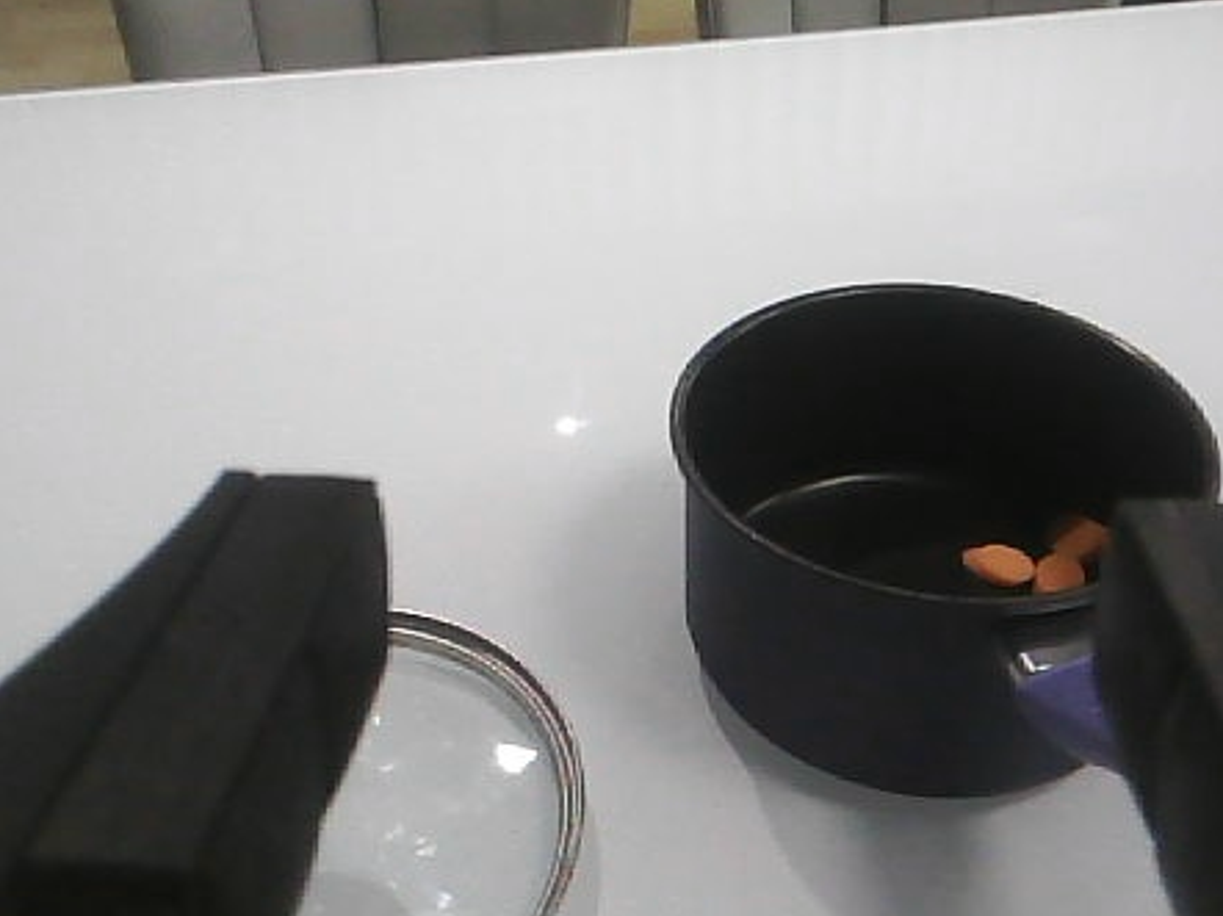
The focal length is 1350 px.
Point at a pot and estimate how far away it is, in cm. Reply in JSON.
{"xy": [867, 430], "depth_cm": 51.6}
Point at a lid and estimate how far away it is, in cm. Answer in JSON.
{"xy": [449, 839], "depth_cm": 39.2}
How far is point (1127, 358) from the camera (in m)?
0.452
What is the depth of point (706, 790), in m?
0.408
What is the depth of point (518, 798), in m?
0.404
